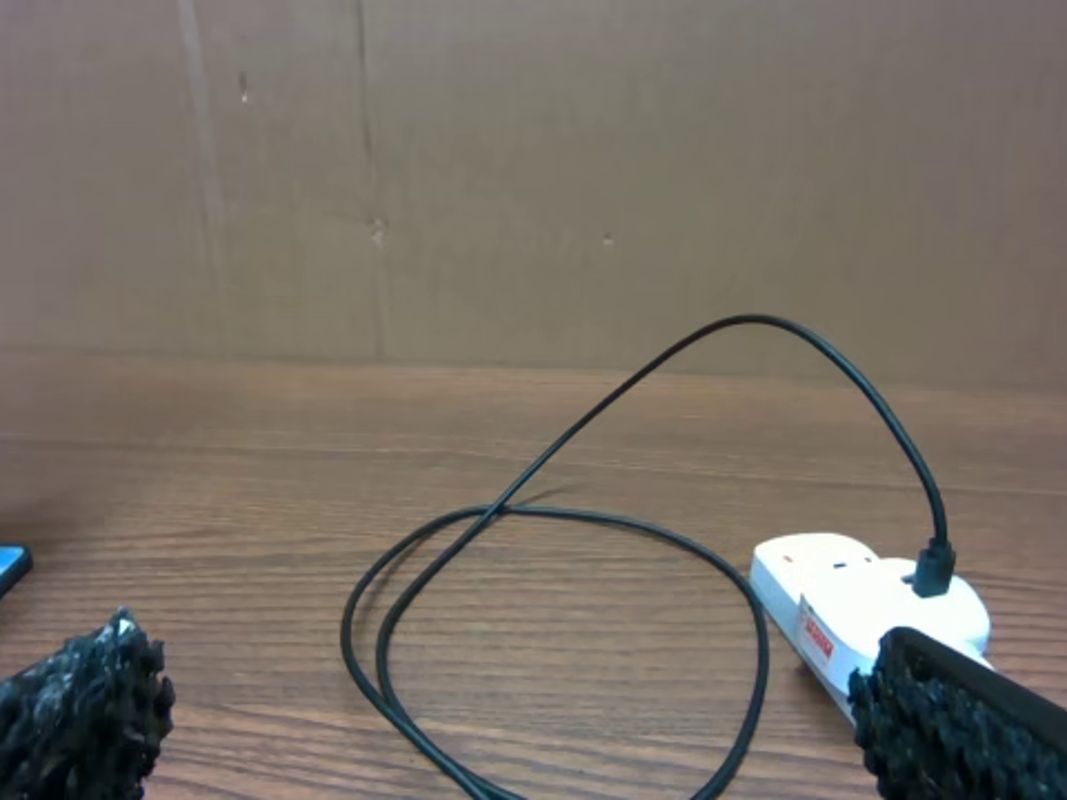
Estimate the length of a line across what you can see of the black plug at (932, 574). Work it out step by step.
True size ≈ 2.3 cm
Edges: (927, 596), (941, 542)
Apparent size = √((941 − 927)² + (596 − 542)²) = 56 px
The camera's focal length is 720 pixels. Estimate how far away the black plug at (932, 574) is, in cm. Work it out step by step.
Distance from the camera = focal length × true size ÷ apparent size = 720 × 2.3 ÷ 56 = 29.6 cm
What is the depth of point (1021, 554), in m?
0.402
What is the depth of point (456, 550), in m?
0.402
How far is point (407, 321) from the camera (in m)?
0.629
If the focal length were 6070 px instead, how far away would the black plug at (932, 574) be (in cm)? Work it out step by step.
Distance from the camera = focal length × true size ÷ apparent size = 6070 × 2.3 ÷ 56 = 249.3 cm
